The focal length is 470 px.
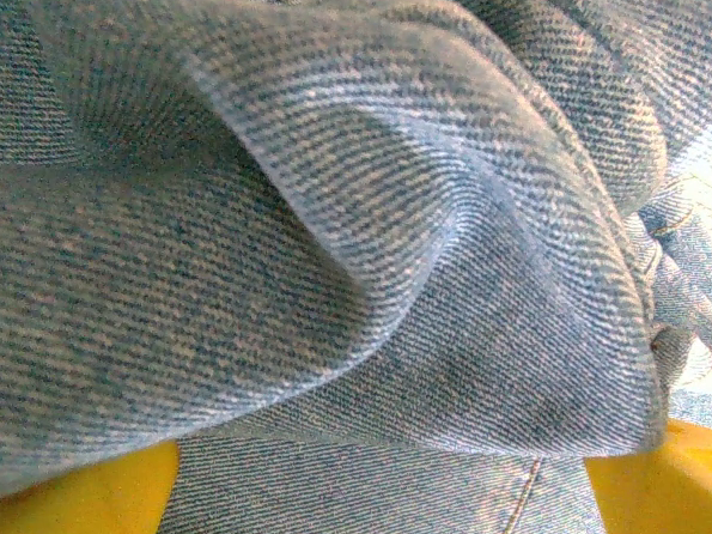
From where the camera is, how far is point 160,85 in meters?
0.069

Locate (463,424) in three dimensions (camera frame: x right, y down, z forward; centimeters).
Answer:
(2.1, 3.0, 8.9)

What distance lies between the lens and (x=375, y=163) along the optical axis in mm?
70

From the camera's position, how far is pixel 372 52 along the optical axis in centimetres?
6.7

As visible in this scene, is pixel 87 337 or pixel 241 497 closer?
pixel 87 337

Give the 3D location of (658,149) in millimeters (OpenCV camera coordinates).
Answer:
(56, -22, 84)

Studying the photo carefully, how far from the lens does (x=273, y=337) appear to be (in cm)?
7.2

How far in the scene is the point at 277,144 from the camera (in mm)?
67

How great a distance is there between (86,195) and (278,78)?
0.032 meters

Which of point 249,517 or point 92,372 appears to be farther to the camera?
point 249,517

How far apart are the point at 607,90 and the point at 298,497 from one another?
4.12 inches

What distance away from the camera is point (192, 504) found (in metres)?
0.100

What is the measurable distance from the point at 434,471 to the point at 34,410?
0.287 ft

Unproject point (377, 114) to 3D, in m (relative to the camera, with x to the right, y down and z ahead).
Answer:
(0.003, -0.023, 0.069)

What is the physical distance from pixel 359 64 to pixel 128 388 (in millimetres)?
56

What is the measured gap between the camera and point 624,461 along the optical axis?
7.7 centimetres

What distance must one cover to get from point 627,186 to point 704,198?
100 mm

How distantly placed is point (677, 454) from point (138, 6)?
10.2 cm

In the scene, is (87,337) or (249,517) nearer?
(87,337)

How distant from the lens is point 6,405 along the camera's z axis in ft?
0.199

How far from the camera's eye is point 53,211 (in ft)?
0.214
